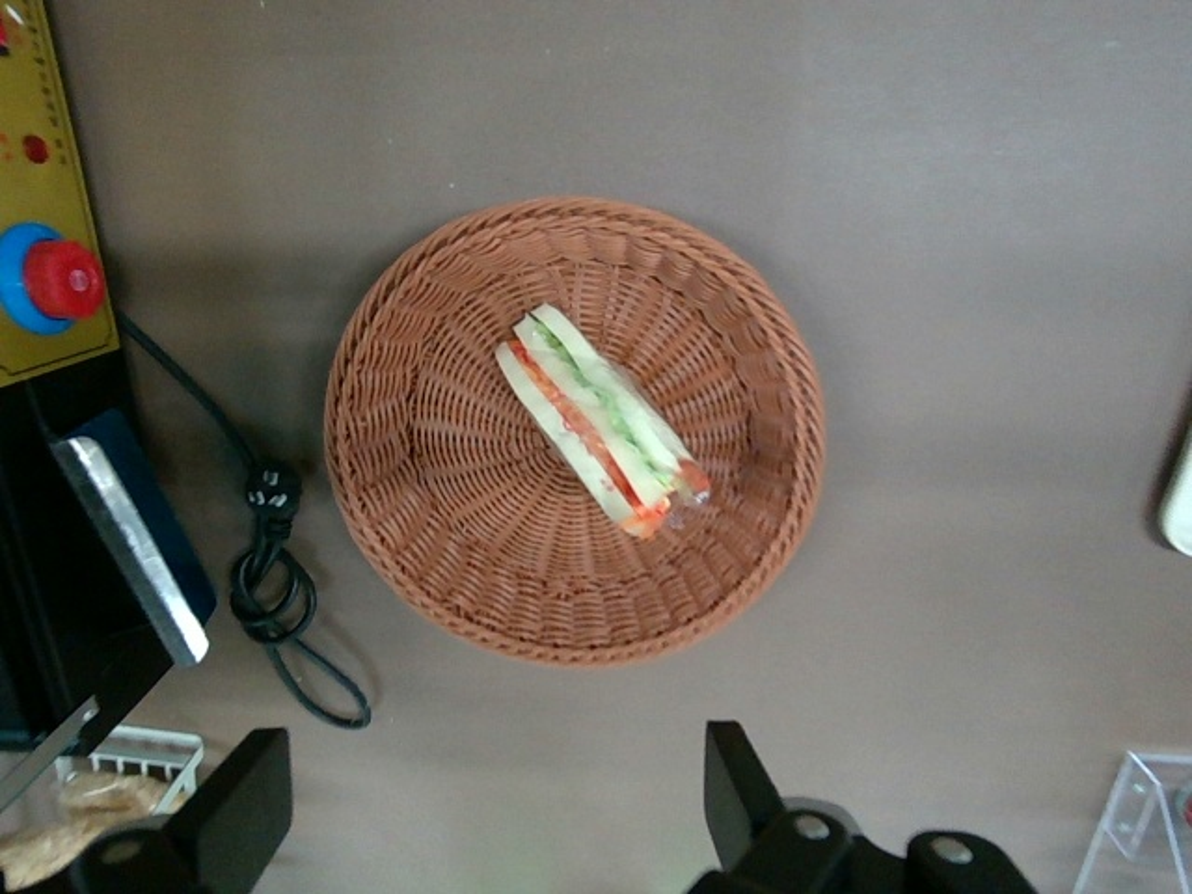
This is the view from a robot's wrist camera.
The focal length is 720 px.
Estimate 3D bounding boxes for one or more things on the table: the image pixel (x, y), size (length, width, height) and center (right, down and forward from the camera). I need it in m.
1. black power cable: [274, 488]; [0.306, 0.085, 0.034]; [-0.226, 0.054, 0.489] m

